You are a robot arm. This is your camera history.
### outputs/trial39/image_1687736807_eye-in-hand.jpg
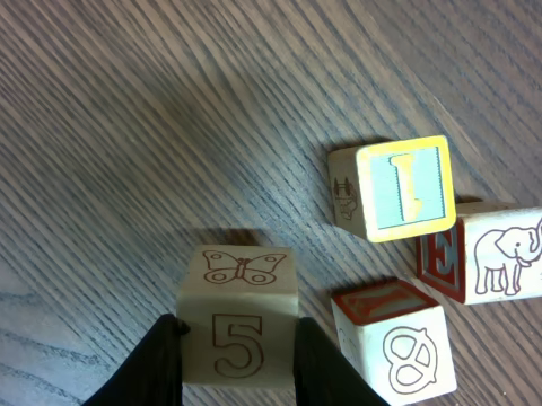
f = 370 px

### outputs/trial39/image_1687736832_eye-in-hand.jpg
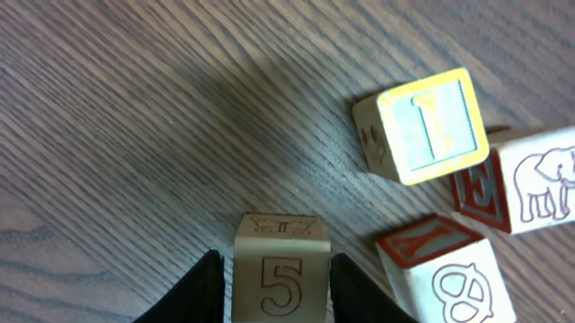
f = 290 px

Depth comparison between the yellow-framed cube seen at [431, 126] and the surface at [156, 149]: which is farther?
The surface at [156, 149]
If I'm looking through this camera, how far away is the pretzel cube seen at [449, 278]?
Around 9.1 cm
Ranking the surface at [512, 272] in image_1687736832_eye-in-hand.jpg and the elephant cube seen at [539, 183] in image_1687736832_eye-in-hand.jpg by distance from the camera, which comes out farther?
The surface at [512, 272] in image_1687736832_eye-in-hand.jpg
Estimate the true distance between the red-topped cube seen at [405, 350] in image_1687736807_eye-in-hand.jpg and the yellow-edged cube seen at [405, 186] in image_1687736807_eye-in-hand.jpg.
Around 5.2 cm
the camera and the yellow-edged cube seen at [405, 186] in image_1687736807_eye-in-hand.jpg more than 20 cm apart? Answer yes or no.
No
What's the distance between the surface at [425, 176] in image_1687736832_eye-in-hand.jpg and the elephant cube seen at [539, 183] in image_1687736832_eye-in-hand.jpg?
Around 3.6 cm
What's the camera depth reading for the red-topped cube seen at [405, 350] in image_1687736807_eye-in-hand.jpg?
Around 11.9 cm
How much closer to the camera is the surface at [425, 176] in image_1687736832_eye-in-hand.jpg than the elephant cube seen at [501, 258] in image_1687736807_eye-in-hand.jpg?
3.2 cm
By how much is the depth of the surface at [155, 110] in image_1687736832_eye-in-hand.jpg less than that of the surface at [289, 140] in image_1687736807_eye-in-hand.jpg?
2.3 cm
